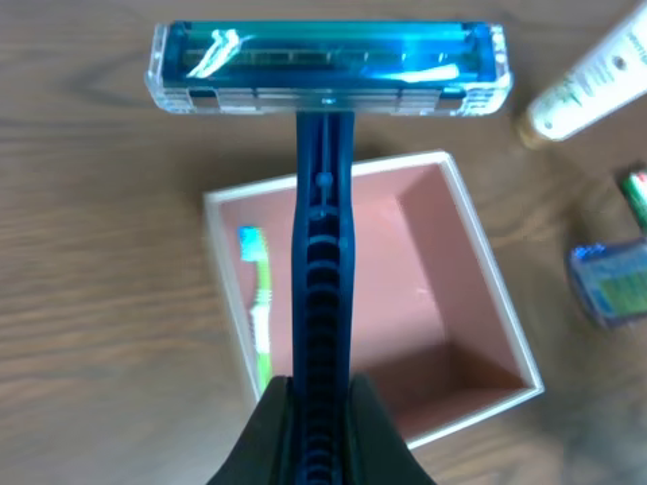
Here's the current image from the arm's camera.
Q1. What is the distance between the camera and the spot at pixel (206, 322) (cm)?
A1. 34.8 cm

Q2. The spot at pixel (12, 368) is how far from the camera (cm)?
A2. 30.1 cm

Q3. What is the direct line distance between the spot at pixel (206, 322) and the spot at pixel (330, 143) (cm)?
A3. 30.3 cm

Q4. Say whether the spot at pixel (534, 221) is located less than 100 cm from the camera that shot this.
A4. yes

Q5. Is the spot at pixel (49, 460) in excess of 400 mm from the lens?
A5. no

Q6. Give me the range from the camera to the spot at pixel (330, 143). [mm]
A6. 72 mm

